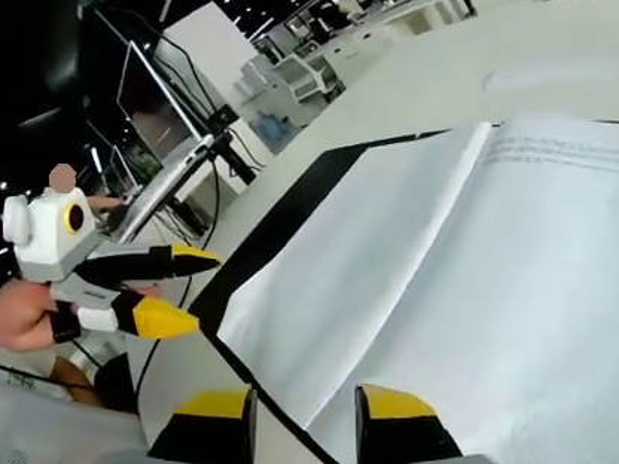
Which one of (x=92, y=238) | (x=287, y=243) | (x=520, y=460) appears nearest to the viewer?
(x=520, y=460)

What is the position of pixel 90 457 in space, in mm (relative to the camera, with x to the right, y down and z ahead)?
(-216, 218, 191)

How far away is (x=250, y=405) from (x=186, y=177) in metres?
0.540

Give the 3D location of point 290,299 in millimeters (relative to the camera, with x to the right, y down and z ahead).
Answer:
(-16, 57, 260)

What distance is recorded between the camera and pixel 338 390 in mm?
163

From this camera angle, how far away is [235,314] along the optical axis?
29.6cm

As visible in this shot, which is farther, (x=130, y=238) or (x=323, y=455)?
(x=130, y=238)

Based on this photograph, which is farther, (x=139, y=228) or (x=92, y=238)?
(x=139, y=228)

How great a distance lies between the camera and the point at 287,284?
0.916 feet

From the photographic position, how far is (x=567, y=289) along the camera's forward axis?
0.115 metres

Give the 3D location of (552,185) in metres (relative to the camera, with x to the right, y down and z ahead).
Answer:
(0.161, -0.034, 0.161)

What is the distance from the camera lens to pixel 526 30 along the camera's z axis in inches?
15.87

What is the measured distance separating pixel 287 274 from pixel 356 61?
2722mm

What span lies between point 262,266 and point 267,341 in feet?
0.384

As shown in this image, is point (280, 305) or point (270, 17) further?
point (270, 17)

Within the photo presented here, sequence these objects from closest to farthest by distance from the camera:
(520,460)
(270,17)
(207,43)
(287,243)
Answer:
1. (520,460)
2. (287,243)
3. (207,43)
4. (270,17)

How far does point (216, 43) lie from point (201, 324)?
473.3 centimetres

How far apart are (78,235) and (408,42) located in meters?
1.022

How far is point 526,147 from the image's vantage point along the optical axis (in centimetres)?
19.7

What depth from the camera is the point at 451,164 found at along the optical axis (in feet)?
0.817

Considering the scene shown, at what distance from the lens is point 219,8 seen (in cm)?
387.8

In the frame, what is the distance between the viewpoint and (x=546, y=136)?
0.624 ft

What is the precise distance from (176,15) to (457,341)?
5260mm
